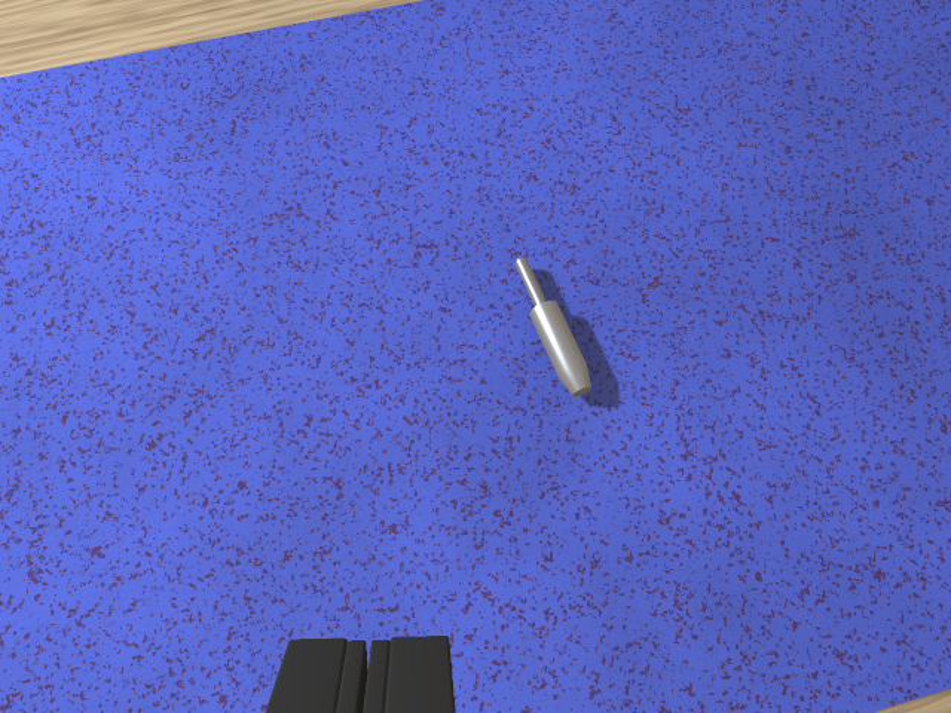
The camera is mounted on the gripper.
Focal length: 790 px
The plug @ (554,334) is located 142 mm from the end effector's fingertips.
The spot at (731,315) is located 176 mm from the end effector's fingertips.
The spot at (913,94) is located 275 mm from the end effector's fingertips.
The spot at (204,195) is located 198 mm from the end effector's fingertips.
